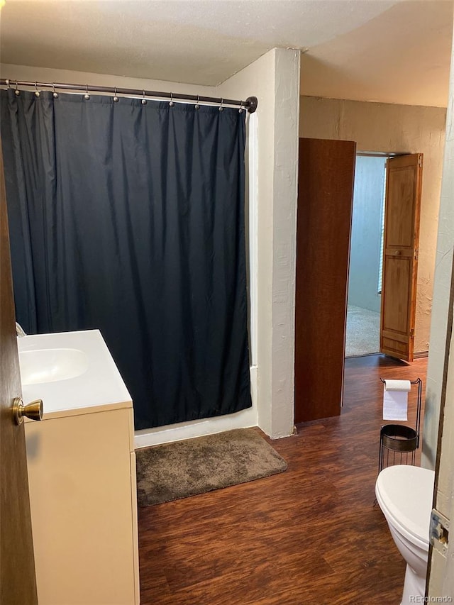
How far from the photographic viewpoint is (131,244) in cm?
271

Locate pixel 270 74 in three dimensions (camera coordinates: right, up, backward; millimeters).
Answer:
(251, 1311, -2674)

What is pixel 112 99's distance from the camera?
2533 mm

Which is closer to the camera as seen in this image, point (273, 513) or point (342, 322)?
point (273, 513)

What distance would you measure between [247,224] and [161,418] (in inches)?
53.7

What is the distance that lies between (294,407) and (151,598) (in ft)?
5.47

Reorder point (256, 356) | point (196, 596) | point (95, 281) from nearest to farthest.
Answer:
1. point (196, 596)
2. point (95, 281)
3. point (256, 356)

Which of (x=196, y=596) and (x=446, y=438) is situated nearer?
(x=446, y=438)

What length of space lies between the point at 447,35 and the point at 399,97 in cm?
151

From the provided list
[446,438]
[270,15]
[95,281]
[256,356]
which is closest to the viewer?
[446,438]

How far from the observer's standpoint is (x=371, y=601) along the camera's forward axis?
5.74ft

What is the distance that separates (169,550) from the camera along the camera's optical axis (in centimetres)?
203

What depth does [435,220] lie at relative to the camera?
14.8ft

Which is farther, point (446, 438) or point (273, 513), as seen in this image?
point (273, 513)

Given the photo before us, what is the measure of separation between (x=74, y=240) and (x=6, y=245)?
162 centimetres

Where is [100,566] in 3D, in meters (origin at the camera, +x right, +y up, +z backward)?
(-0.41, -0.86, -1.51)

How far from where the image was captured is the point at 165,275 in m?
2.81

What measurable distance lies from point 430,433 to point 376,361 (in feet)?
9.22

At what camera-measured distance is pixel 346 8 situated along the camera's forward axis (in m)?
2.11

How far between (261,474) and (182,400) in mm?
686

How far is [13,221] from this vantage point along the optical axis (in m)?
2.45

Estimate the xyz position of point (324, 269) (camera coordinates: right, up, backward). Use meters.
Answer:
(0.66, 0.23, -3.14)

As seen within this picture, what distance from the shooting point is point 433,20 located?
227 cm
